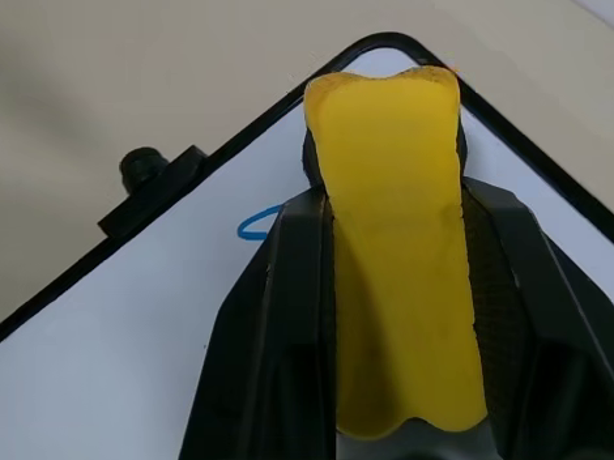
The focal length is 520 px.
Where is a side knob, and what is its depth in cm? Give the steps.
Pixel: (148, 169)
Endpoints: (121, 180), (158, 153)
Apparent size = √((158 − 121)² + (180 − 153)²) = 46 px
Actual size ≈ 1.2 cm
Depth = focal length × actual size ÷ apparent size = 520 × 1.2 ÷ 46 = 13.6 cm
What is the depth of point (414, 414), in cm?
8.7
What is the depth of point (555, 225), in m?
0.11
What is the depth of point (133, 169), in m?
0.14
